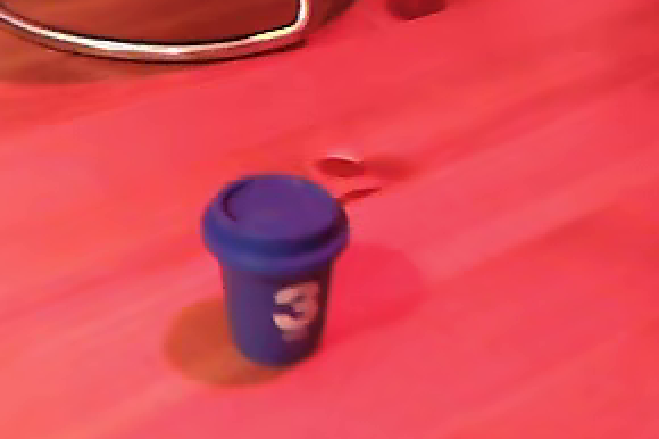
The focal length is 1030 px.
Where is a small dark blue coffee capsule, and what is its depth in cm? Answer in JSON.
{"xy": [276, 269], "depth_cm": 23.5}
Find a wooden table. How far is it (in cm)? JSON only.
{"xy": [623, 378], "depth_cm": 26.4}
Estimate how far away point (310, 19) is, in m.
0.399
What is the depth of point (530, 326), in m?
0.278
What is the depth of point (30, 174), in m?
0.327
